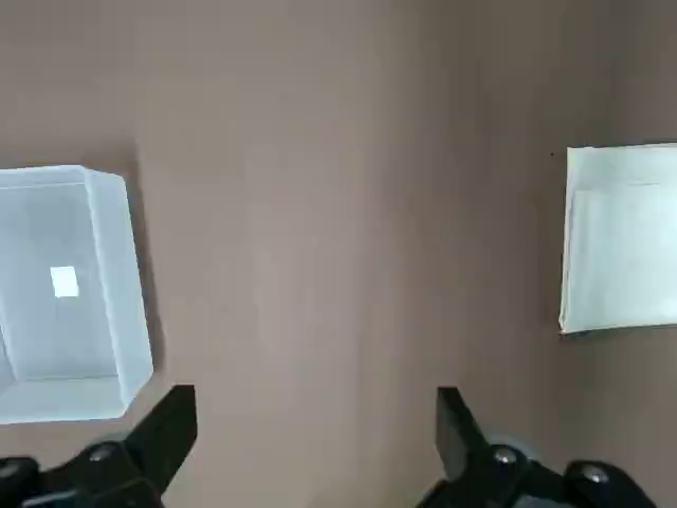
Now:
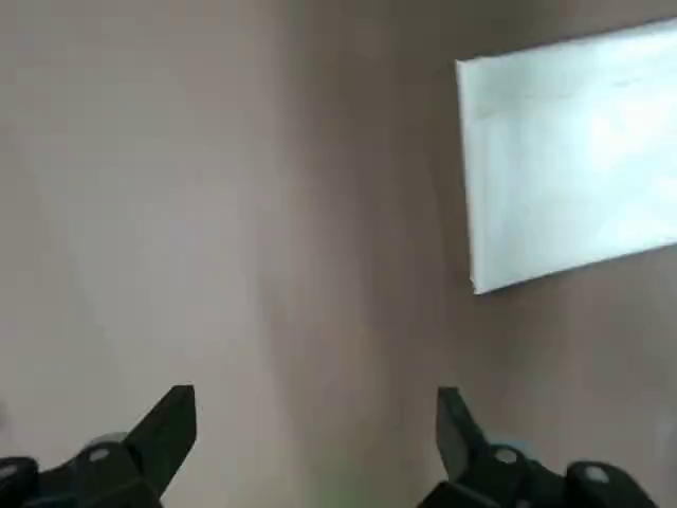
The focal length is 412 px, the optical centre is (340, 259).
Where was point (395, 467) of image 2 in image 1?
hidden
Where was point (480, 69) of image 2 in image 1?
[585, 154]
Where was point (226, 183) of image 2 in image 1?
[385, 211]
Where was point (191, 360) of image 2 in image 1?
[324, 346]
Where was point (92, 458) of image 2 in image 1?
on the gripper
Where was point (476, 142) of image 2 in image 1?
[577, 209]
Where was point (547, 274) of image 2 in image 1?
[626, 327]
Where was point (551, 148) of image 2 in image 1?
[638, 222]
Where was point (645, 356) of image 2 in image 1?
out of view
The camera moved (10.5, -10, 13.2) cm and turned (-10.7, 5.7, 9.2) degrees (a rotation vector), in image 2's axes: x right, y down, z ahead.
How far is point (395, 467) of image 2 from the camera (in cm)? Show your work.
Same point in image 1: hidden, so can't triangulate
Depth ≈ 59.2 cm
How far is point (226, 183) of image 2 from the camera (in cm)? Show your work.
Same point in image 1: (385, 211)
Lens distortion: small
Corrected for the turn = (385, 211) rotated by (10.7, -5.7, -9.2) degrees = (330, 127)
Disparity in x = 330 - 226 = 104 px
Pixels from centre = 330 - 340 = -10 px
Depth = (focal length · move right - pixels from centre · move ahead) / disparity = (412 · 10.5 - (-10) · 13.2) / 104 = (4326 - (-132)) / 104 = 4458 / 104 = 42.9 cm
